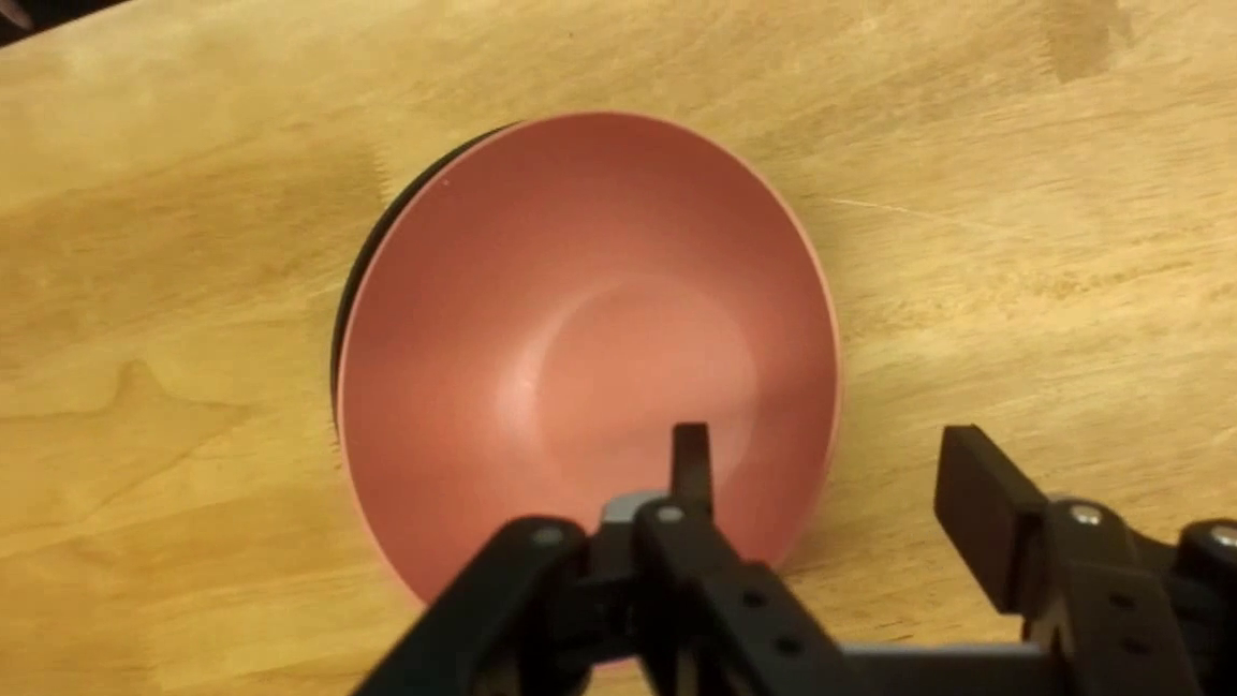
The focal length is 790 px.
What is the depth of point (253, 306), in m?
0.345
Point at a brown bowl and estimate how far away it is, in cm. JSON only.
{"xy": [593, 323], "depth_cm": 31.8}
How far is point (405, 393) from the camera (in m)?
0.288
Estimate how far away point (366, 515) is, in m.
0.264
